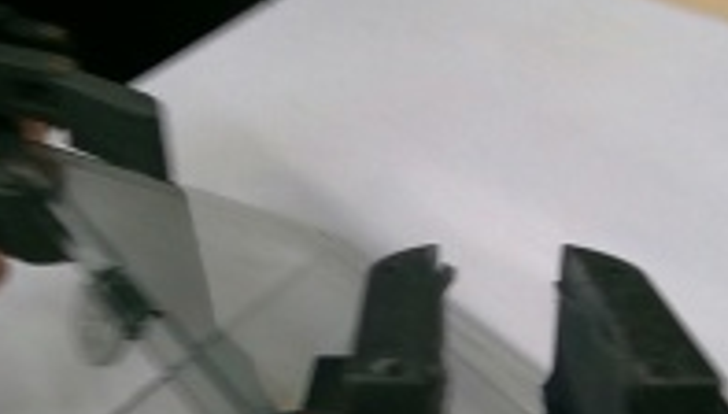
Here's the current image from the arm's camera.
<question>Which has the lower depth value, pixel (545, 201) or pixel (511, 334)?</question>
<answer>pixel (511, 334)</answer>
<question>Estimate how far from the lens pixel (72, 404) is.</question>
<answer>13.9 inches</answer>
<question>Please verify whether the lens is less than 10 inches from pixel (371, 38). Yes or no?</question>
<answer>no</answer>
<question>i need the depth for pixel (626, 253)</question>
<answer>12.3 inches</answer>
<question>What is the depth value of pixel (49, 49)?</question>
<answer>10.5 inches</answer>
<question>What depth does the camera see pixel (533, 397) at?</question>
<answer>10.8 inches</answer>
